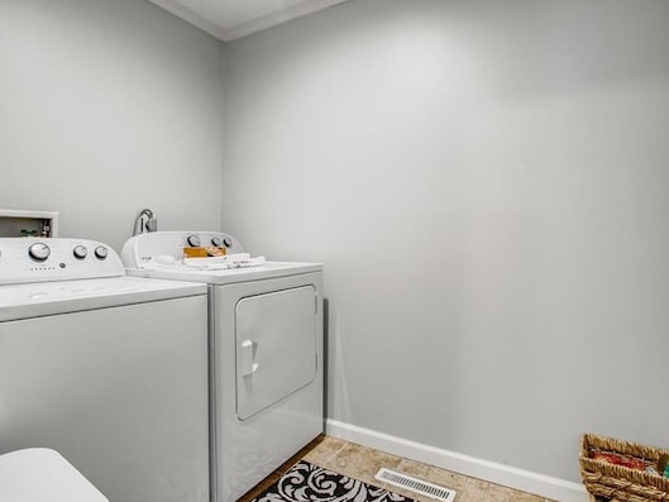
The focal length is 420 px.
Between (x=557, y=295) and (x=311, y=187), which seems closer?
(x=557, y=295)

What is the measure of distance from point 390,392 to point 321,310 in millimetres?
538

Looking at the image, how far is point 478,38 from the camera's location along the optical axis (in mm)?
1906

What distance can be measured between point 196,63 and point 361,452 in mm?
2349

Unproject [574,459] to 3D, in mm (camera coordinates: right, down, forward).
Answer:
(968, 844, 1734)

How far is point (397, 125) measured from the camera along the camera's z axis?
2.09m

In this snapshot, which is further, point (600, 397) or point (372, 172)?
point (372, 172)

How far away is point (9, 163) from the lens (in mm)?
1636

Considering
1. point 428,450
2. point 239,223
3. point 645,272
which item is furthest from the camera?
point 239,223

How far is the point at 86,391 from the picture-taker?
3.72 ft

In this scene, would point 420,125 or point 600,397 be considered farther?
point 420,125

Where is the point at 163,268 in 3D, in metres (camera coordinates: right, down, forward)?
(-0.75, 0.08, 1.81)

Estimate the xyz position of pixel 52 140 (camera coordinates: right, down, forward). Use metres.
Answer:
(-1.22, -0.48, 1.78)

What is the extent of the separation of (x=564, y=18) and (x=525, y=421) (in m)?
1.66

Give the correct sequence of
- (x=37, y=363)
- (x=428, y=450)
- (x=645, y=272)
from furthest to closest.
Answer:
(x=428, y=450) → (x=645, y=272) → (x=37, y=363)

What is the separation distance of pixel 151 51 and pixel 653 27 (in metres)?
2.23

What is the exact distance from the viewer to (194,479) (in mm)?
1470

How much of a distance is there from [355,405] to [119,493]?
126 cm

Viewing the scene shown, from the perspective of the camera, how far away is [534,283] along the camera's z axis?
1.81 meters

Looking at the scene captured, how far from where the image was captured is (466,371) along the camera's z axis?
1.94m

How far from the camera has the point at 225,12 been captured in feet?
7.86

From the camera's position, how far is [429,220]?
2.01 meters

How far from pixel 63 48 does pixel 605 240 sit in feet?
7.86
